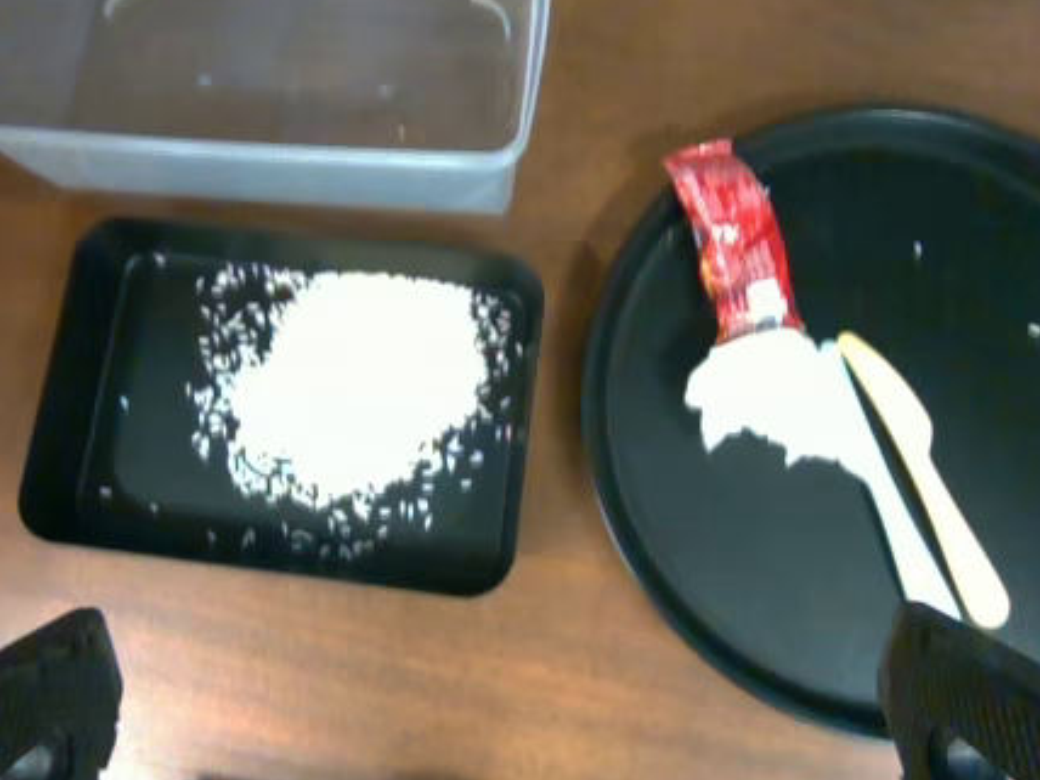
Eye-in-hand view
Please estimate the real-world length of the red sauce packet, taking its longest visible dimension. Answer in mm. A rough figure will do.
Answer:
113
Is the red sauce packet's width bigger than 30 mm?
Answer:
Yep.
